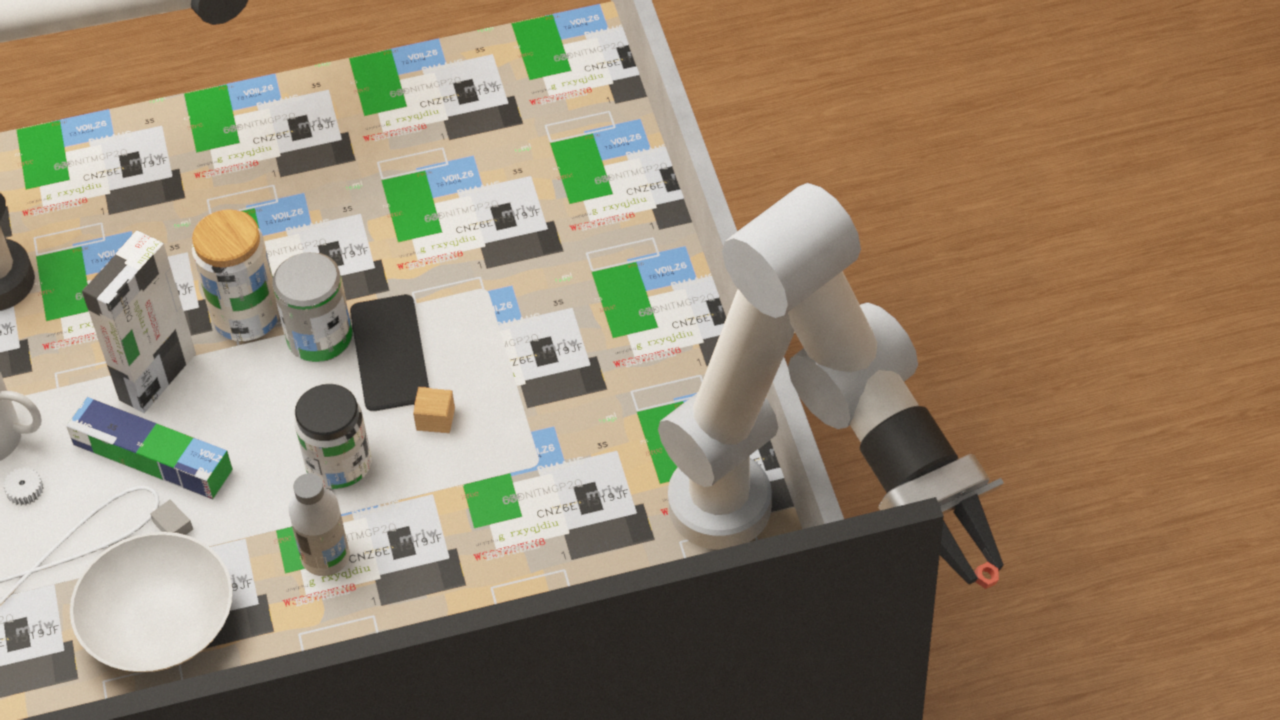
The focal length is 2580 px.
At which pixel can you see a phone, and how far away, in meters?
(388,351), 2.848 meters

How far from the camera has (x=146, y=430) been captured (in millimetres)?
2760

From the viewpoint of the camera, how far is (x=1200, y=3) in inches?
160.81

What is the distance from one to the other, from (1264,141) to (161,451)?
1.91m

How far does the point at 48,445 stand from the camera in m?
2.80

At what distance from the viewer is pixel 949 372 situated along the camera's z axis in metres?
3.67

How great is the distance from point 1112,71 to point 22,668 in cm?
208.0

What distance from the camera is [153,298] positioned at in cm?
273.7

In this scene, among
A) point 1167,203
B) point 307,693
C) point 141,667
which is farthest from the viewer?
point 1167,203

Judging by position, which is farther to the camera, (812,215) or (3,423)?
(3,423)

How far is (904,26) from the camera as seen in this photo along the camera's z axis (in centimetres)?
407.9

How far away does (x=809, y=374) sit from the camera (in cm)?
238.4

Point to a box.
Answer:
[139, 321]

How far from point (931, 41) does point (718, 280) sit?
1314 millimetres

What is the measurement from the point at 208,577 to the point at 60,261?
496mm

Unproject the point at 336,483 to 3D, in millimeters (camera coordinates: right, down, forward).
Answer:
(-322, 131, 2736)

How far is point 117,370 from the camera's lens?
2774 millimetres

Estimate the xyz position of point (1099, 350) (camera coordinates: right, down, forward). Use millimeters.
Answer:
(657, -14, 3685)

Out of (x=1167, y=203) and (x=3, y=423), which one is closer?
(x=3, y=423)
